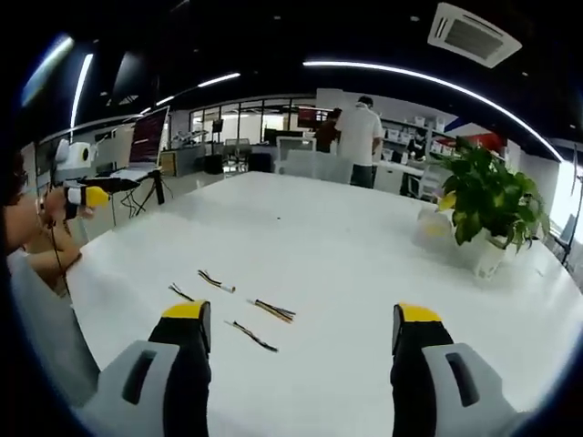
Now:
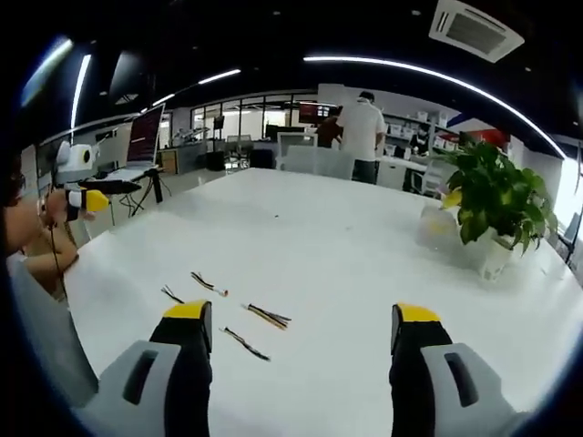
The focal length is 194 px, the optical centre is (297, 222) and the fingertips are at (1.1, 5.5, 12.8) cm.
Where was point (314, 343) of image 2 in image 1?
[319, 336]
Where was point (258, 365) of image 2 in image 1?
[265, 356]
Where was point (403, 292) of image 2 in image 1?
[402, 291]
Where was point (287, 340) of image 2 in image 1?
[293, 333]
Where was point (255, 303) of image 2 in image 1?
[262, 299]
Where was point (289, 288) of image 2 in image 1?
[293, 285]
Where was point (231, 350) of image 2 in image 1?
[239, 343]
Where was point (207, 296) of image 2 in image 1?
[213, 293]
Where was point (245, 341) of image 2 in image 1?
[253, 334]
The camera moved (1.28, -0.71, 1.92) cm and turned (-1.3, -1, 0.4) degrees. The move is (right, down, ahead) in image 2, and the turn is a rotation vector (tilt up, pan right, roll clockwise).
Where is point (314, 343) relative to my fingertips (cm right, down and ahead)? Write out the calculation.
Match in image 1: (319, 336)
Lens distortion: too large to triangulate
Depth ≈ 22.0 cm
Right of the camera ≈ 2.2 cm
Down from the camera ≈ 16.2 cm
Offset = (right, down, depth) − fingertips = (2.2, 16.2, 22.0) − (1.1, 5.5, 12.8) = (1.1, 10.7, 9.2) cm
Would the fingertips close on that exact spot? no
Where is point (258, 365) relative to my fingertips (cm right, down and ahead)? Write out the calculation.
Match in image 1: (265, 356)
Lens distortion: too large to triangulate
Depth ≈ 18.5 cm
Right of the camera ≈ -4.9 cm
Down from the camera ≈ 17.6 cm
Offset = (right, down, depth) − fingertips = (-4.9, 17.6, 18.5) − (1.1, 5.5, 12.8) = (-6.0, 12.1, 5.7) cm
Would the fingertips close on that exact spot? no
